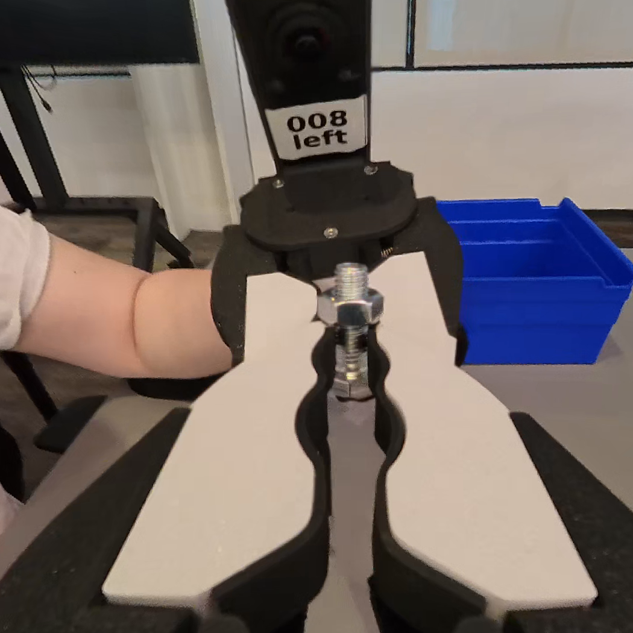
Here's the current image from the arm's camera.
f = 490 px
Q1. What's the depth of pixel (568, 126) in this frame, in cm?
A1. 256.4

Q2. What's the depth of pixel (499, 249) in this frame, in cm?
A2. 60.7

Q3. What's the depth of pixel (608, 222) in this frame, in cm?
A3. 268.8

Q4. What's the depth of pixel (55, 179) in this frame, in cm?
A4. 186.7

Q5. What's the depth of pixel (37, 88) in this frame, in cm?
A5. 280.1

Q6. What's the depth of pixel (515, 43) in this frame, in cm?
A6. 250.0

